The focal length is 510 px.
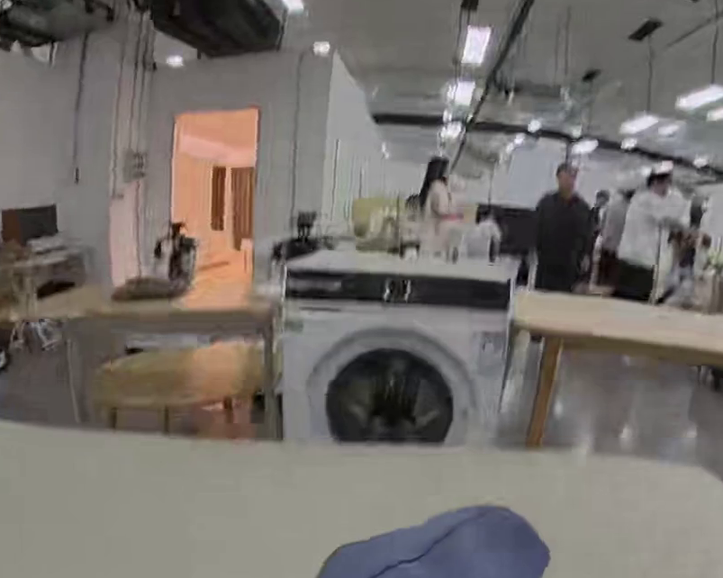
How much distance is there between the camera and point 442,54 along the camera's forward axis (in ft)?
25.56

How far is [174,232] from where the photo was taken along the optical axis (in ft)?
11.51

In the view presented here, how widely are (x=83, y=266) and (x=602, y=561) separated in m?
6.20

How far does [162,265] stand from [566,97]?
23.096 feet

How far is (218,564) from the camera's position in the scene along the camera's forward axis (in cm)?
53.0

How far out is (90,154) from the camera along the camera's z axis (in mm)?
5563

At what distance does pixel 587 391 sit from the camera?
3.29 meters

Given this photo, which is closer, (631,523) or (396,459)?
(631,523)

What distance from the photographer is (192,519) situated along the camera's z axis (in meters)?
0.63

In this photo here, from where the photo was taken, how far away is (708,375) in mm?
3410

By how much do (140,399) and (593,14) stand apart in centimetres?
873.7

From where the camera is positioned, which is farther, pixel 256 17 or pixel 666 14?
pixel 666 14

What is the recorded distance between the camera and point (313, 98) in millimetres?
6074

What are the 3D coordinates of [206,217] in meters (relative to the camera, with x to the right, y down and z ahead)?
(-1.980, -0.985, 6.522)

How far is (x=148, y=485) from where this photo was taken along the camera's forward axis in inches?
28.34

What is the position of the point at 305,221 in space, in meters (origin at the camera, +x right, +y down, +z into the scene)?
(-0.298, -0.369, 2.760)

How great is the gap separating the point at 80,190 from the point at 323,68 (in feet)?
10.30

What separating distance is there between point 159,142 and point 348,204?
9.147 ft

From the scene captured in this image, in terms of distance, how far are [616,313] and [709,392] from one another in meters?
2.68

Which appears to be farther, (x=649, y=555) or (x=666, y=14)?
(x=666, y=14)

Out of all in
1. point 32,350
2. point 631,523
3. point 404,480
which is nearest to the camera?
point 631,523

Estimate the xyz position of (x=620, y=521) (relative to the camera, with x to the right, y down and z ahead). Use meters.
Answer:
(0.380, 0.325, 0.624)

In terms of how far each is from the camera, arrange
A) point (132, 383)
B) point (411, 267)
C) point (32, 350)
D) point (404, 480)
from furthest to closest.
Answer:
1. point (32, 350)
2. point (132, 383)
3. point (411, 267)
4. point (404, 480)
